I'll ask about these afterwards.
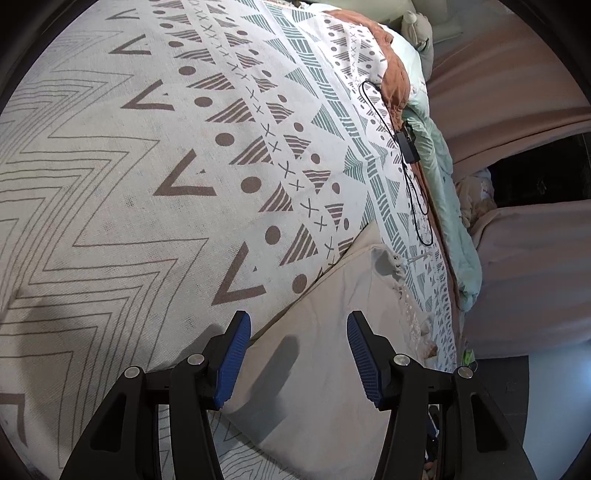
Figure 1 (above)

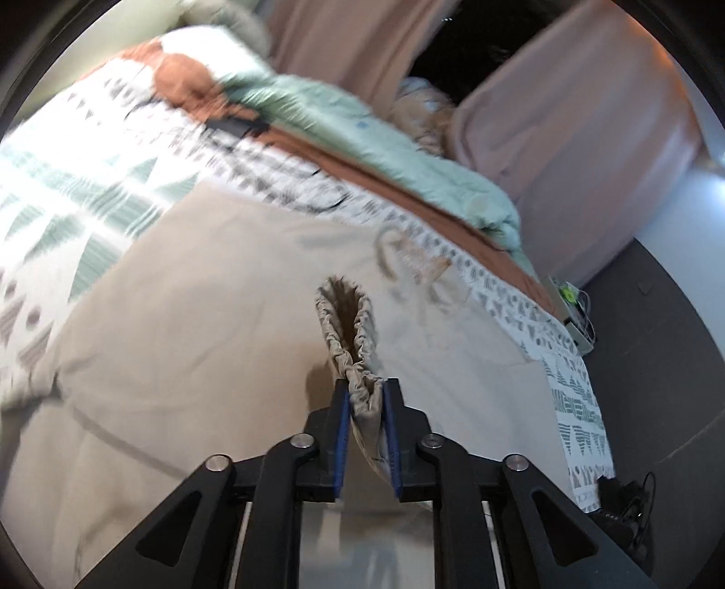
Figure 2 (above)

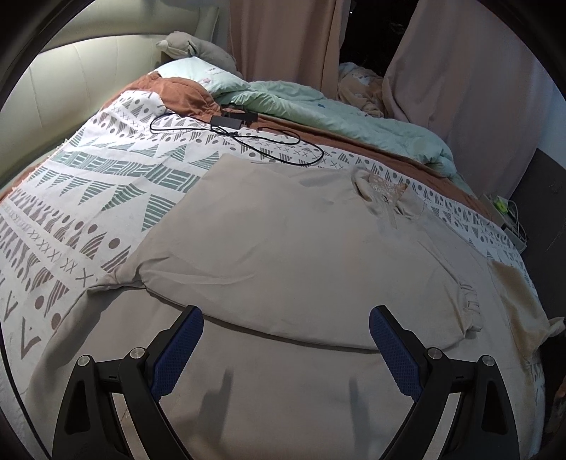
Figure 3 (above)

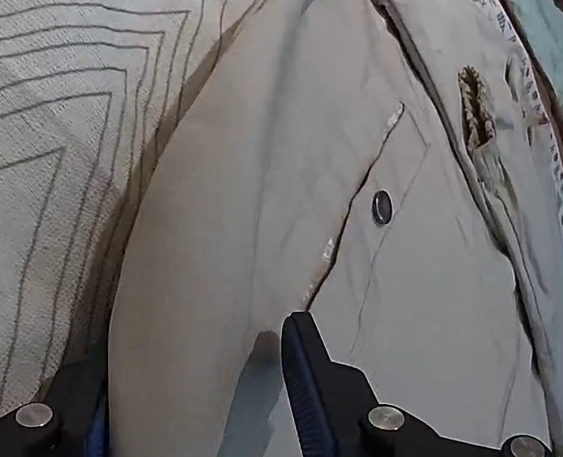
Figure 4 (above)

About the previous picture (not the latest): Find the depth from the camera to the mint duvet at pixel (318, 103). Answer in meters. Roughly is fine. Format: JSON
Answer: {"answer_m": 0.96}
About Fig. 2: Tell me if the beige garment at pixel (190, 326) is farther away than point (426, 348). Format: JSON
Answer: {"answer": false}
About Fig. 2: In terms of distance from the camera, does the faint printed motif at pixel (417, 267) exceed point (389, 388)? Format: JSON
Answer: {"answer": true}
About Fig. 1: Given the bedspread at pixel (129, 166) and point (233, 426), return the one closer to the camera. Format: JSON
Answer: {"answer": "bedspread at pixel (129, 166)"}
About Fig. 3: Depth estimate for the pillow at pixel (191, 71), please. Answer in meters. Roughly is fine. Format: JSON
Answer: {"answer_m": 0.60}
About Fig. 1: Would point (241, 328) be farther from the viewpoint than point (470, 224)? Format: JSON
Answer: {"answer": false}
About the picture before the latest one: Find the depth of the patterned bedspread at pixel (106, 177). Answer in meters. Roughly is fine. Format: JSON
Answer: {"answer_m": 0.29}
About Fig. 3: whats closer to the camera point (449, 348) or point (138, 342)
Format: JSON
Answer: {"answer": "point (138, 342)"}
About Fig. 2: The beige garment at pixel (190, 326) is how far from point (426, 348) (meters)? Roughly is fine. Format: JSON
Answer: {"answer_m": 0.25}
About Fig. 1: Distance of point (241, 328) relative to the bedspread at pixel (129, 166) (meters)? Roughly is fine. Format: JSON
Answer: {"answer_m": 0.12}
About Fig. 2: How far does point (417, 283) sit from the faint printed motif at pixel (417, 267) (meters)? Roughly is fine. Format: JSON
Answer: {"answer_m": 0.04}
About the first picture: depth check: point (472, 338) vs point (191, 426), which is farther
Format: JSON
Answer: {"answer": "point (472, 338)"}
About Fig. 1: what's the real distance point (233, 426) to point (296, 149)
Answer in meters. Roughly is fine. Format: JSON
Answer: {"answer_m": 0.26}
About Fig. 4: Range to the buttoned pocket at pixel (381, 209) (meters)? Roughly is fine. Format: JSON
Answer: {"answer_m": 0.21}
